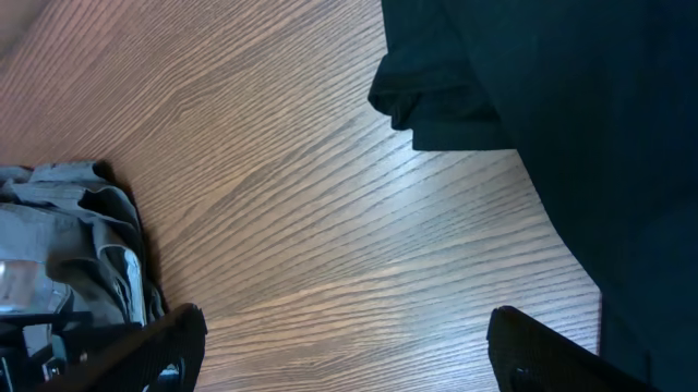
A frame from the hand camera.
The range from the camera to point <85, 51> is 36 centimetres.
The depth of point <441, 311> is 29 centimetres.
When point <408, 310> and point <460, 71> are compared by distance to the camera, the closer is point <460, 71>.
